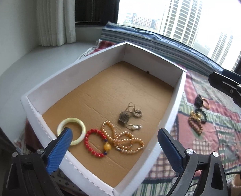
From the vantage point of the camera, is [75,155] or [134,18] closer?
[75,155]

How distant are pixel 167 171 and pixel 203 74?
735mm

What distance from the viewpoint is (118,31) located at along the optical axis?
591 mm

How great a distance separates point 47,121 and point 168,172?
35.7 centimetres

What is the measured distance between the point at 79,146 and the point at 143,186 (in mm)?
180

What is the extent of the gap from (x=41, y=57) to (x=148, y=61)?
0.634 metres

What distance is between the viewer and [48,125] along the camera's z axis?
24.0cm

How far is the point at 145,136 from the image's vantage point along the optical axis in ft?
0.875

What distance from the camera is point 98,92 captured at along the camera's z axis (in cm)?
34.6

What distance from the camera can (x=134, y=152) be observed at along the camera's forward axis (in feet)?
0.753

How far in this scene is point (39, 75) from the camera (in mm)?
384

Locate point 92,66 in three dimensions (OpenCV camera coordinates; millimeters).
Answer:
(-100, -110, 355)

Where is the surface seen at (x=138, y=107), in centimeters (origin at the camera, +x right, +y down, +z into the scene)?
(5.8, 2.8, 33.1)

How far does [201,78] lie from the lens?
559 millimetres

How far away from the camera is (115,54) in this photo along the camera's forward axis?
43.5 cm

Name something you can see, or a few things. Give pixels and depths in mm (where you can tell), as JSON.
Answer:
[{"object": "gold bead strand", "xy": [124, 139]}, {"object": "gold ring", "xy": [202, 102]}, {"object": "pale green bangle", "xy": [79, 122]}, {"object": "white box", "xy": [88, 63], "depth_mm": 327}, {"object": "brass chain necklace", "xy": [124, 117]}, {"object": "red bead bracelet", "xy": [92, 142]}]

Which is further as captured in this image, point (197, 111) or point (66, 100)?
point (197, 111)

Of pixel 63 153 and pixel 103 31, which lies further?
pixel 103 31
